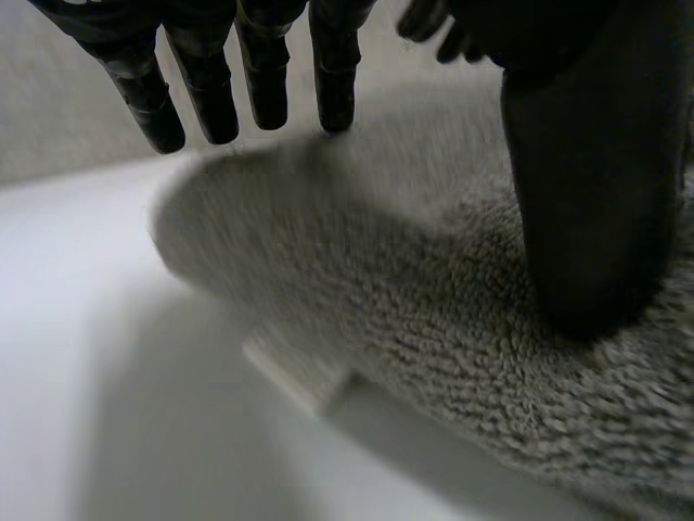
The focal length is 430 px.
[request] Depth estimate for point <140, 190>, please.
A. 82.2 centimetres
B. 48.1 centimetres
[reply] B.
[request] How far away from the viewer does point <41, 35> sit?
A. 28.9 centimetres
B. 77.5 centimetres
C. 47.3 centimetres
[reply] C.
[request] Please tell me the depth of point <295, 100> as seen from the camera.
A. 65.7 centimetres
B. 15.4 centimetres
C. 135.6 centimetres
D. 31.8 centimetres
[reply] A.
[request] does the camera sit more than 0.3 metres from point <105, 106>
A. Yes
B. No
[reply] A.
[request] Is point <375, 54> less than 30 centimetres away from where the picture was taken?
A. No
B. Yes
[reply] A.
